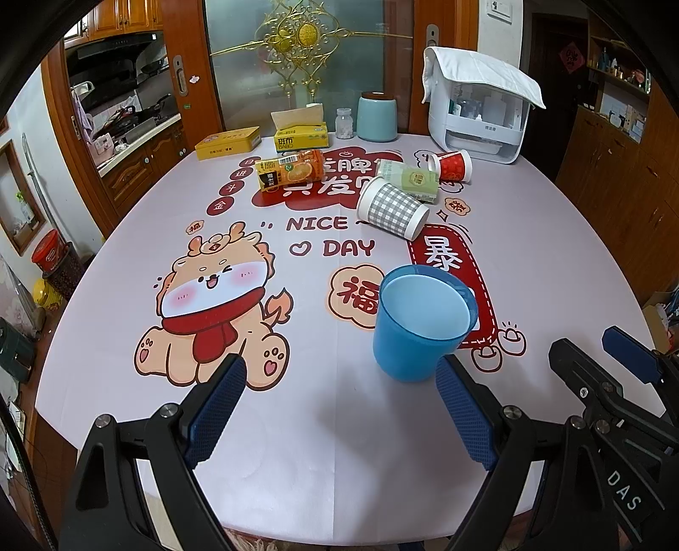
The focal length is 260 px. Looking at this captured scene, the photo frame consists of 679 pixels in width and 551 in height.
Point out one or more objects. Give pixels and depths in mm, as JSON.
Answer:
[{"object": "blue plastic cup", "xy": [418, 329], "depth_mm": 164}, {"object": "grey checked cup", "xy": [393, 208], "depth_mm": 330}, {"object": "red paper cup", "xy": [452, 165], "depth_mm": 441}, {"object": "tissue box", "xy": [301, 136], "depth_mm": 564}, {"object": "orange juice carton", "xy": [291, 170], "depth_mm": 434}, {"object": "table", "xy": [552, 237], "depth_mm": 375}]

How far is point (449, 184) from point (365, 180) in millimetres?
177

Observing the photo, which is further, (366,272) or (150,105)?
(150,105)

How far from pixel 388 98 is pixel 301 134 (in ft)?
0.806

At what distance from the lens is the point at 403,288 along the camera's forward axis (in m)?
0.187

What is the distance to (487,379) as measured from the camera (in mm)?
229

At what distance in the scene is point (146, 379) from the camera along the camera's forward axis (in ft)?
0.769

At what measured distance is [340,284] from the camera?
0.316m

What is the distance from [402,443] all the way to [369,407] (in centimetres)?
4.7

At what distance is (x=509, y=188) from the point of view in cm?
48.4

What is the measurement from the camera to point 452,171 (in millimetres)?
447

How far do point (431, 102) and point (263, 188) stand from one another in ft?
1.732

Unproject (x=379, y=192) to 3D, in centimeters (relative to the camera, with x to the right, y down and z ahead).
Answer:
(5.6, -12.9, 33.4)

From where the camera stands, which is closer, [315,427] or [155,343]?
[315,427]

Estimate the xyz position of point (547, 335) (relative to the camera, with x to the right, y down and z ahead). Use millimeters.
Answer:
(272, 61, 254)

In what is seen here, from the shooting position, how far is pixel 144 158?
1.164 meters

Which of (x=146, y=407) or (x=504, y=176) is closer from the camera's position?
(x=146, y=407)

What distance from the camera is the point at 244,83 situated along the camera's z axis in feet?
1.923
